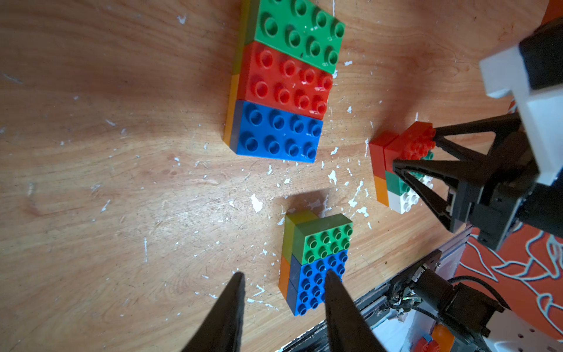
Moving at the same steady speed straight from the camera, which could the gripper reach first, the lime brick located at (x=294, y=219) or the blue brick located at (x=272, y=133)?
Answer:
the blue brick
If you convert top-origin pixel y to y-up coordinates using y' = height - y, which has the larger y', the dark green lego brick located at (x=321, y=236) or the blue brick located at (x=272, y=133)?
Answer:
the blue brick
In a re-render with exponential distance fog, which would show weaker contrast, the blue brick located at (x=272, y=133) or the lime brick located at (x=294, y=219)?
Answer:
the lime brick
